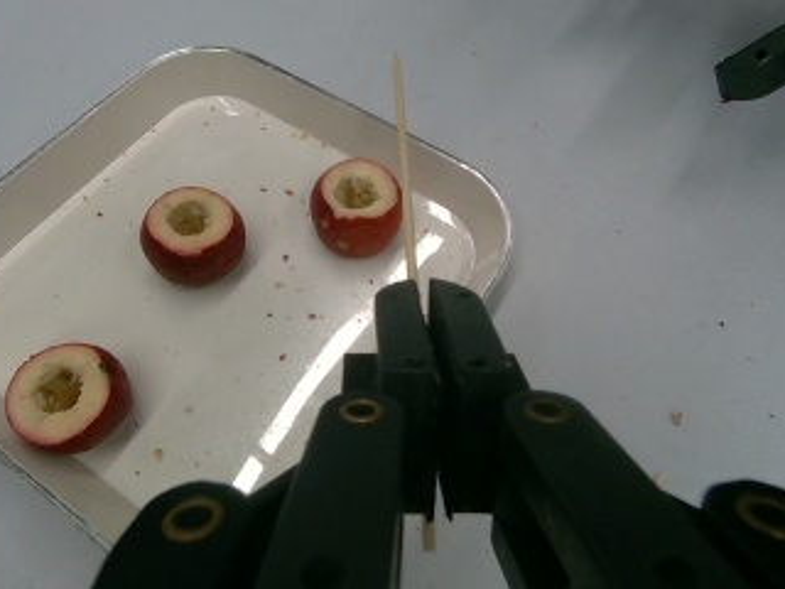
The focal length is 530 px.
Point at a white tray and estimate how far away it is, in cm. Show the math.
Location: (30, 276)
Edges: (8, 462), (338, 99)
Apparent size = √((338 − 8)² + (462 − 99)²) = 491 px
Actual size ≈ 15.0 cm
Depth = focal length × actual size / apparent size = 530 × 15.0 / 491 = 16.2 cm
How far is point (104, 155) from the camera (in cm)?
19.3
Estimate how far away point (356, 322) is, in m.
0.169
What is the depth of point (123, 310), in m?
0.169
